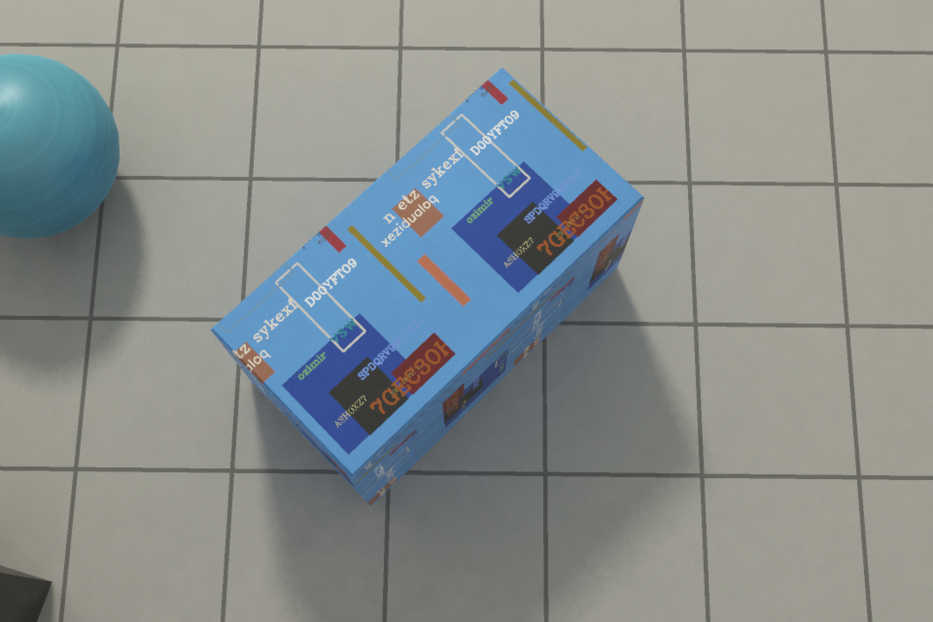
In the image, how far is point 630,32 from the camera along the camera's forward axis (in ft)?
1.617

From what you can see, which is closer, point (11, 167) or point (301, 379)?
point (301, 379)

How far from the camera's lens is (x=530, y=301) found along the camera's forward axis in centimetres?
38.4

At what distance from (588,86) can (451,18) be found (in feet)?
0.206

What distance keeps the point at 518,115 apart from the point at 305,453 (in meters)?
0.147

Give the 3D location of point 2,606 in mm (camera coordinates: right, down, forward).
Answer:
(-151, 96, 395)

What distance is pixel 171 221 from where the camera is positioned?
1.545ft

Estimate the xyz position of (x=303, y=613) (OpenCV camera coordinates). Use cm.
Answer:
(-5.8, 10.7, 43.1)

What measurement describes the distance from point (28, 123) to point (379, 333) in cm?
14.4

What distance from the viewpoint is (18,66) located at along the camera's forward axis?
1.386 feet

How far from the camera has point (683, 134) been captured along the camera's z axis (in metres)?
0.481

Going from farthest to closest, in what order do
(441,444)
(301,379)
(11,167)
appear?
(441,444) > (11,167) > (301,379)

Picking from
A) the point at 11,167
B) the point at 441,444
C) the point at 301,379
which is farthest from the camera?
the point at 441,444

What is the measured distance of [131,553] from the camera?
437 millimetres

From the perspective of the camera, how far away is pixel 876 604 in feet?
1.416

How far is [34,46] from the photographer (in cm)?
49.2

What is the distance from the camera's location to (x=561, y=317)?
450mm

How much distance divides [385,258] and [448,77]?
0.128 m

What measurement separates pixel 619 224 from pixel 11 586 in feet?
0.758

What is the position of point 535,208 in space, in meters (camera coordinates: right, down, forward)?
(0.022, -0.033, 0.392)

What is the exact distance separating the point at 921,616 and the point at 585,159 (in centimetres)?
20.2
